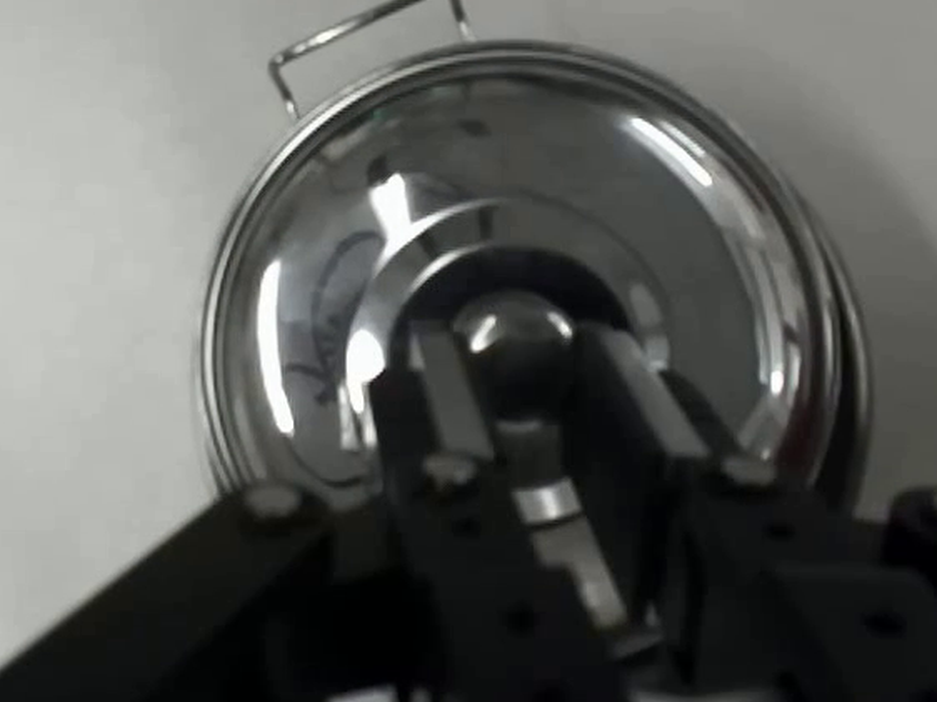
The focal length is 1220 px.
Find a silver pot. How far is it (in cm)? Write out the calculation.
Location: (512, 159)
Edges: (220, 240), (826, 240)
Apparent size = 826 − 220 = 606 px
Actual size ≈ 9.4 cm
Depth = focal length × actual size / apparent size = 1220 × 9.4 / 606 = 18.9 cm
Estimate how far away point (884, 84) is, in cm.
21.9
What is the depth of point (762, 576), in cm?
11.0
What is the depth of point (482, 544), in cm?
11.3
